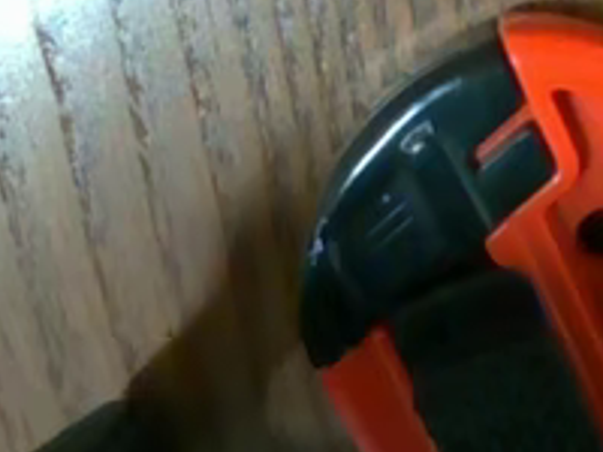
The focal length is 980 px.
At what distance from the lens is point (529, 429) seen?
0.083 m

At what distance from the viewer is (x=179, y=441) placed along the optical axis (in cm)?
10.4

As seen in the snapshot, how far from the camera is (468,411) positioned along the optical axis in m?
0.083

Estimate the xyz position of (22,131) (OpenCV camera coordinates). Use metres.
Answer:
(-0.024, -0.009, 0.091)

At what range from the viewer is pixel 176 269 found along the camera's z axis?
0.095 metres

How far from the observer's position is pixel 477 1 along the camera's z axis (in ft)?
0.262

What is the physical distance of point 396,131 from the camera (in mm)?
78

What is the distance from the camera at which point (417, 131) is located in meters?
0.077

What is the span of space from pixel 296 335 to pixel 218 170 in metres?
0.018

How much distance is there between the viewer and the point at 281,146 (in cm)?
8.8

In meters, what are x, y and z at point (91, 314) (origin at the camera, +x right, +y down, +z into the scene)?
(-0.019, 0.008, 0.099)

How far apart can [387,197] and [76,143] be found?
1.15 inches

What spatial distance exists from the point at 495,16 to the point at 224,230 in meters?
0.032

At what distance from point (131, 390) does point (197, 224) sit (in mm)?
20

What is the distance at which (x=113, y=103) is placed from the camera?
8.9cm

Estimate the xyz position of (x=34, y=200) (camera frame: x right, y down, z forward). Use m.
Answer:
(-0.023, -0.003, 0.094)

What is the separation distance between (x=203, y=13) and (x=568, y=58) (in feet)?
0.102

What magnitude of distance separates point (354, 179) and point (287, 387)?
2.8cm
